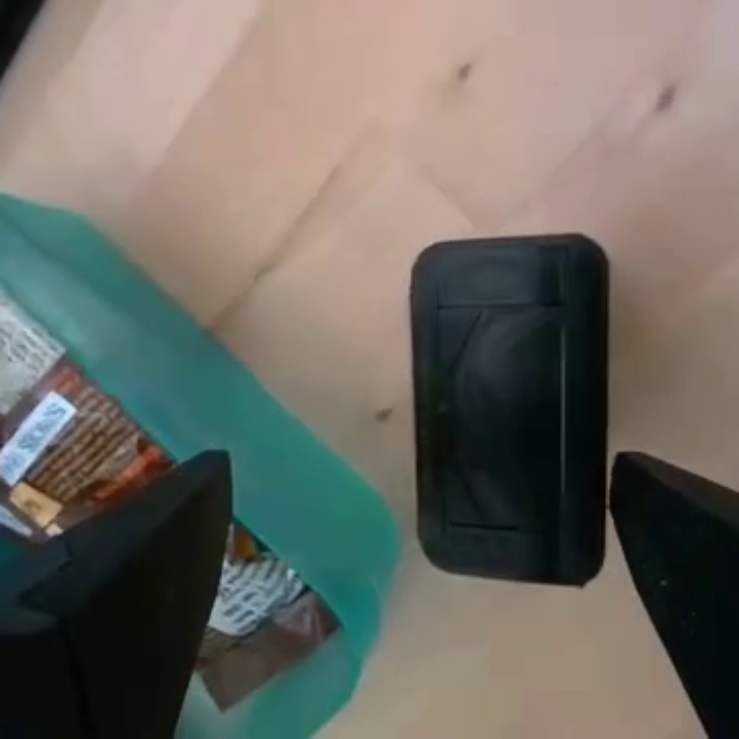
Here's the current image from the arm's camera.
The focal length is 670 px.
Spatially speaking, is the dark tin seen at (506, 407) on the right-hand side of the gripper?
Yes.
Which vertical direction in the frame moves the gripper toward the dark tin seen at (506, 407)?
Up.
